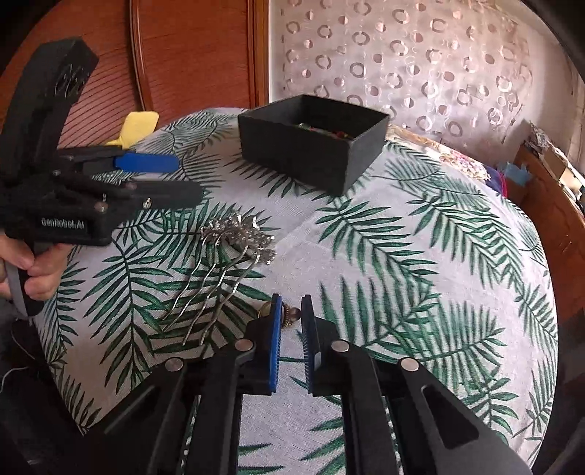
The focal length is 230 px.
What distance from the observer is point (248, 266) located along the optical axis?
15.2 cm

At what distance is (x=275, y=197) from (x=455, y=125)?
2.051 meters

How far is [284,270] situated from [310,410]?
91 mm

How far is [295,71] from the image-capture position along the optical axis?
1.688 metres

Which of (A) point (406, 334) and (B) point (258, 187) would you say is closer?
(A) point (406, 334)

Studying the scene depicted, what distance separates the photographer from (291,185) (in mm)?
212

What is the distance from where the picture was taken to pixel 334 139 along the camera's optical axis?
0.160 meters

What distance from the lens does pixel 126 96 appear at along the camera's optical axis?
1.779 ft

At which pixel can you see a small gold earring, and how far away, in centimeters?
[289, 313], 12.8 centimeters

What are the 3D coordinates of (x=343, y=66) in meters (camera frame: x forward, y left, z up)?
(1.472, -0.454, 1.582)

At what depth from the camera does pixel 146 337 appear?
115 millimetres

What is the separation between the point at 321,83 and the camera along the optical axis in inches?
66.28

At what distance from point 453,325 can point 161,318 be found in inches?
7.84

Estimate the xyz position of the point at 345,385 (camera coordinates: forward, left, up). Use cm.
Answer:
(6.2, -1.8, -4.5)

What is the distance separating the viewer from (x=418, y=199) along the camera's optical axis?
20.4cm

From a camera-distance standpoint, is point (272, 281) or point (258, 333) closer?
point (258, 333)

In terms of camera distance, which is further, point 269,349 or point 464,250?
point 464,250

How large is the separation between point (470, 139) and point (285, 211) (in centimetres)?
211.2

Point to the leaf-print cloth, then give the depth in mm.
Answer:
(402, 263), 153 mm
